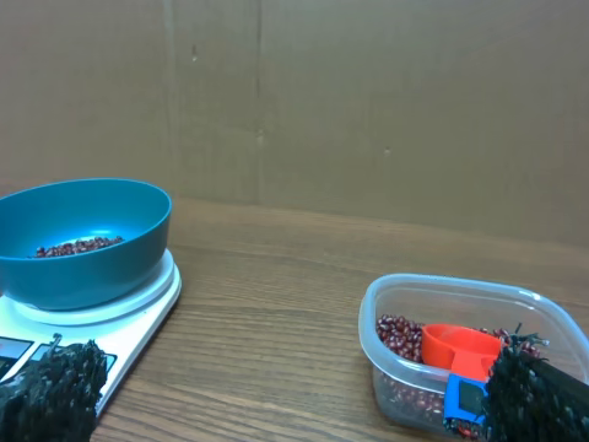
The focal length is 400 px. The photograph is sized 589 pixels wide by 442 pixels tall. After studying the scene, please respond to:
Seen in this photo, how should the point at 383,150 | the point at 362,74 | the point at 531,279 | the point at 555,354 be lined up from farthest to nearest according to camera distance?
the point at 383,150
the point at 362,74
the point at 531,279
the point at 555,354

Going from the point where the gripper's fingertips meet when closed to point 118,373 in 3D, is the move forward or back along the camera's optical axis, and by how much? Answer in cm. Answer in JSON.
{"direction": "forward", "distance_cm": 20.9}

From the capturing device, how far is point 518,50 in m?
0.491

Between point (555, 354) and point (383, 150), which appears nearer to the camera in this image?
point (555, 354)

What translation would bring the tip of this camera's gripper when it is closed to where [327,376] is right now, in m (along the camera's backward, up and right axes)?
(-0.239, -0.096, 0.026)

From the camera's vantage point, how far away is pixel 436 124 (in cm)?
54.7

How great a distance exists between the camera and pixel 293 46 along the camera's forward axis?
54.3 cm

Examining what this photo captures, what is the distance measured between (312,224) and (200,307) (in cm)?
24.1

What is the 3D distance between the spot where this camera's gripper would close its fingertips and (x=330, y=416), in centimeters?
23.3

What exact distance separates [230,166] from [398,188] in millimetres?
264

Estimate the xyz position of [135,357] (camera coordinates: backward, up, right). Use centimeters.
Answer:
(-32.6, -11.2, -12.9)

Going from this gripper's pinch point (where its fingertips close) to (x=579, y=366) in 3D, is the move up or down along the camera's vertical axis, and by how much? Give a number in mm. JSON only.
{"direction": "down", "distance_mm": 65}

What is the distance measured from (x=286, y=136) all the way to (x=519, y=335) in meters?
0.402

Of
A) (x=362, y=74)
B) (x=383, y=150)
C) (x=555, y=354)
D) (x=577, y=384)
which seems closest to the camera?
(x=577, y=384)

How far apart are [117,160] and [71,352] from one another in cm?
65.5

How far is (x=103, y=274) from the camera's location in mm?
317

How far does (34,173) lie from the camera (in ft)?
2.360

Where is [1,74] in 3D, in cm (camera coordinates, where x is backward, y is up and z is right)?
(-65.1, 23.9, -47.7)

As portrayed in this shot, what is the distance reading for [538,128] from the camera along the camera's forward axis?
52.2 cm

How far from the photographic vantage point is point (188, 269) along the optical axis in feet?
1.546

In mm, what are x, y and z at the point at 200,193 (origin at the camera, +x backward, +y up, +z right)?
(-667, 46, -156)

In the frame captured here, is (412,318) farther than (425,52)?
No

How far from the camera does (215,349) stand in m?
0.356

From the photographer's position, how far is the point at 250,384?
0.322m

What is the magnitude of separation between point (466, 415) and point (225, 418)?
0.176 metres

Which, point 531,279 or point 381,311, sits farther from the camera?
point 531,279

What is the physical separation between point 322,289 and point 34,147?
0.581 meters
